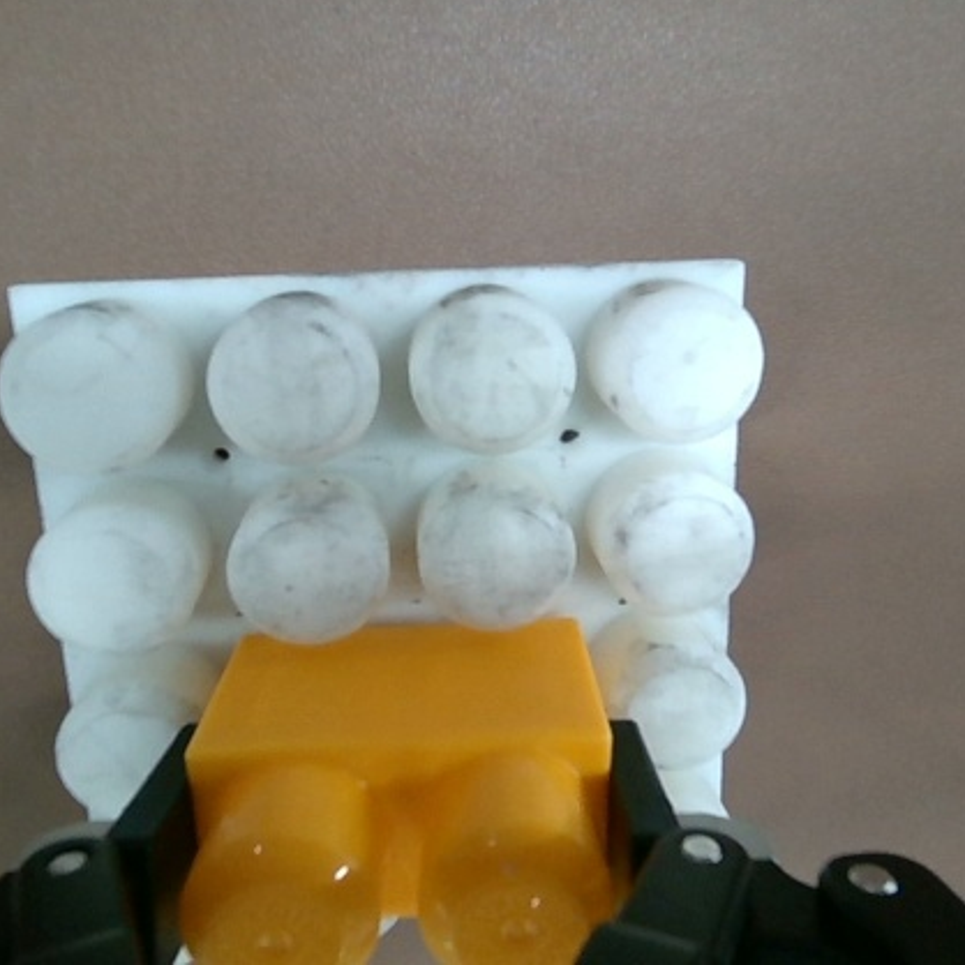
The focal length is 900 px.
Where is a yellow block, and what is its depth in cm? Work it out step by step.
Position in the image: (393, 769)
Opposite edges: (194, 801), (604, 790)
Size in the image = √((604 - 194)² + (801 - 790)²) = 410 px
Actual size ≈ 6.0 cm
Depth = focal length · actual size / size in the image = 900 · 6.0 / 410 = 13.2 cm
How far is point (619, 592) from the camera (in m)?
0.161
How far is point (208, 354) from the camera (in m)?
0.153
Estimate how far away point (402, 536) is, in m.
0.162
